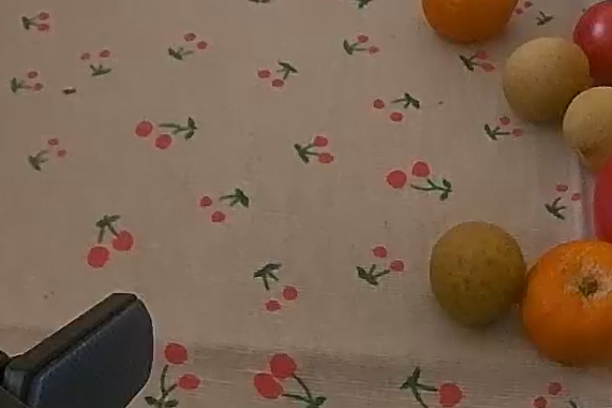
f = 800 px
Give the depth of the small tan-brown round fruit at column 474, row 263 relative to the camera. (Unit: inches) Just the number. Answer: 8.0
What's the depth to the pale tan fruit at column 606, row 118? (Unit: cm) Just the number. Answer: 23.8
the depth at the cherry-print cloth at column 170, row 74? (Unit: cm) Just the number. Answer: 26.0
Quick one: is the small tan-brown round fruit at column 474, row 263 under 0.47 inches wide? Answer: No
